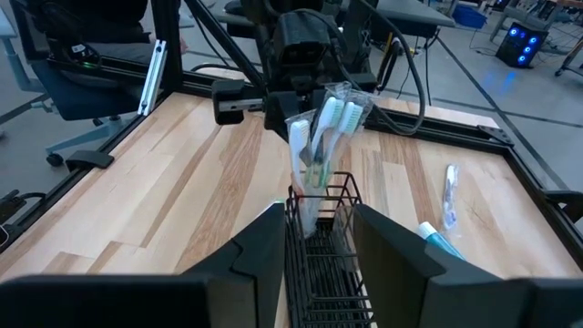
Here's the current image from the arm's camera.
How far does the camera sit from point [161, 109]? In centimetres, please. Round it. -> 59 centimetres
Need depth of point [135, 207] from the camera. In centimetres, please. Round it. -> 40 centimetres
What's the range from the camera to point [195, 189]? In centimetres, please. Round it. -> 44 centimetres
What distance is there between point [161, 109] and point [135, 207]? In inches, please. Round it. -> 10 inches
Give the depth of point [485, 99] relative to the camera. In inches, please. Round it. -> 126 inches
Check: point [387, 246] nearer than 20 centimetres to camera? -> Yes
